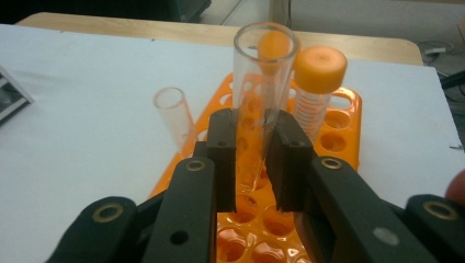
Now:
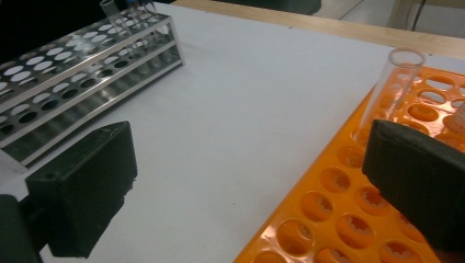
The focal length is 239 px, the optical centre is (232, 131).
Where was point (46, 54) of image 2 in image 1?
out of view
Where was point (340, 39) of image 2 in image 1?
[199, 47]
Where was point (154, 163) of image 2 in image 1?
out of view
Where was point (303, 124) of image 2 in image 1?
[162, 146]
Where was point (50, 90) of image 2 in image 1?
out of view
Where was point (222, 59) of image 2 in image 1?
[78, 88]
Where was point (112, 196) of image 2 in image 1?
on the gripper
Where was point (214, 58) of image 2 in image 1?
[69, 88]
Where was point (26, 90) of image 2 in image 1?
out of view
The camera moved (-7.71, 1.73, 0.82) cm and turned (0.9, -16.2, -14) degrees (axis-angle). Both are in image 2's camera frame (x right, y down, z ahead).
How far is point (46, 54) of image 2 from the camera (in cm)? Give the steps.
In image 1: out of view, so can't triangulate
Depth by eye ~ 27.9 cm
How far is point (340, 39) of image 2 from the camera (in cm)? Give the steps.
In image 1: (199, 47)
Lens distortion: small
With the camera's turn undone = (199, 47) rotated by (-0.9, 16.2, 14) degrees = (288, 53)
Shift in x = 288 - 340 = -52 px
Pixels from centre = 288 - 232 = 56 px
Depth = (focal length * move right - pixels from centre * move ahead) / shift = (239 * (-7.71) - 56 * 0.82) / (-52) = (-1842.69 - 45.92) / (-52) = -1888.61 / (-52) = 36.3 cm
